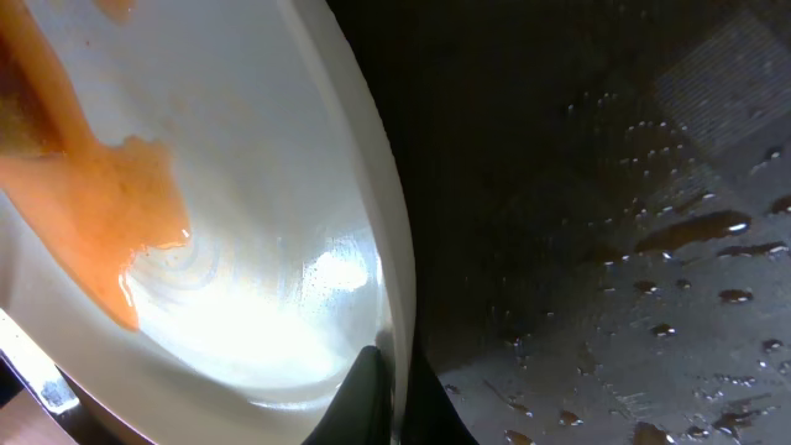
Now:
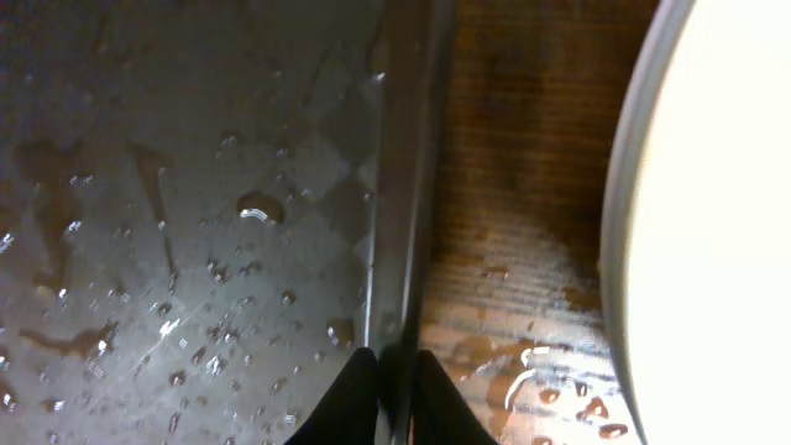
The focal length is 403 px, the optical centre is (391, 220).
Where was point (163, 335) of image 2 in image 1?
out of view
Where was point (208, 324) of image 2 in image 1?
out of view
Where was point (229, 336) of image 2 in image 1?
out of view
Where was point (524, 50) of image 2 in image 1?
moved
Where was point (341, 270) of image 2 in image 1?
out of view
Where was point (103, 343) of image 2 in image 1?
out of view
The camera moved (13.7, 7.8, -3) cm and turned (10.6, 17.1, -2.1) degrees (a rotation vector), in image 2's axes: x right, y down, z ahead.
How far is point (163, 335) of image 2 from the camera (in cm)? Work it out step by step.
In image 1: out of view, so can't triangulate
Estimated depth ~ 11.4 cm
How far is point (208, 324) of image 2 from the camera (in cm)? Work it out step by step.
In image 1: out of view, so can't triangulate
Estimated depth ~ 11.0 cm
